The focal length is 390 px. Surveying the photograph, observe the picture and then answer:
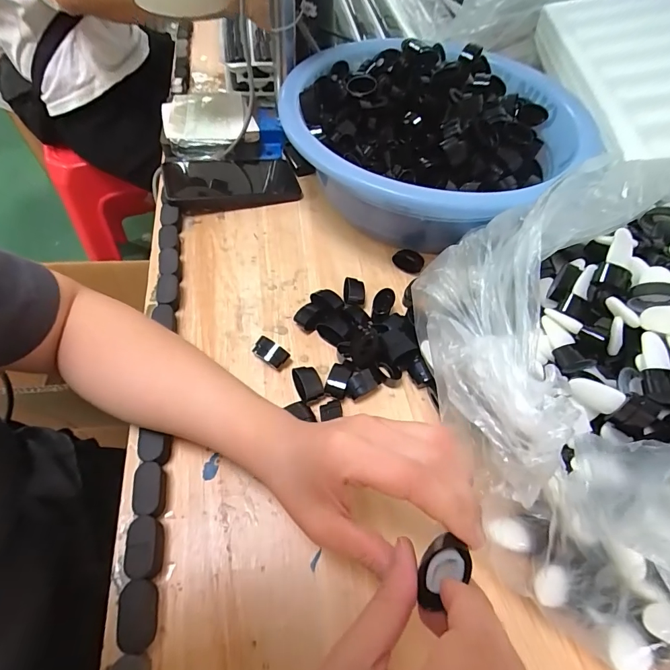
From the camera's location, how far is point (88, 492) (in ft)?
1.17

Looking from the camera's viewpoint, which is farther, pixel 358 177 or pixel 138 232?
pixel 138 232

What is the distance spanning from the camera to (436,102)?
19.85 inches

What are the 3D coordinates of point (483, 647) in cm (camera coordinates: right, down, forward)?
(5.0, 10.6, 13.3)

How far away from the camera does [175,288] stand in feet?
1.28

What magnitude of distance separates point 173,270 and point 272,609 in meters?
0.31

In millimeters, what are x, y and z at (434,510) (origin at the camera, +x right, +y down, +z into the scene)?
(45, 80, 177)

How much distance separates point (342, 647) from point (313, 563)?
4.58 inches

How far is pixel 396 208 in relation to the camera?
0.39m

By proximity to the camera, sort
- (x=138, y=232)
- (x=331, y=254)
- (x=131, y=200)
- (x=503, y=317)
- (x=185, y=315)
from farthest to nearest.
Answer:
(x=138, y=232), (x=131, y=200), (x=331, y=254), (x=185, y=315), (x=503, y=317)

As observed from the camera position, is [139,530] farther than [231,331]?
No

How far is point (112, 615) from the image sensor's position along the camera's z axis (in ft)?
0.82

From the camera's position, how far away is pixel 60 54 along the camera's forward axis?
666 millimetres

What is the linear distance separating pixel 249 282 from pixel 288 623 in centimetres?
30.1

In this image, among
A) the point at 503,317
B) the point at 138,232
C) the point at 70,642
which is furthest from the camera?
the point at 138,232

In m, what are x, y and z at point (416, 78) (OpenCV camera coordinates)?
(0.109, -0.343, 0.522)

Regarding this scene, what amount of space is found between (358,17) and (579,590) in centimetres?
94.9

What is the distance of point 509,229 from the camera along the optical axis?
0.998ft

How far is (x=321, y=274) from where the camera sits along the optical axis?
1.436ft

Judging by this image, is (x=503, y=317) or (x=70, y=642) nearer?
(x=503, y=317)

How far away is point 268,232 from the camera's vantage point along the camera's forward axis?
0.47 m

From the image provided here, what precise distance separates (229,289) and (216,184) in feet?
0.66

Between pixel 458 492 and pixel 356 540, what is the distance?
0.06 metres
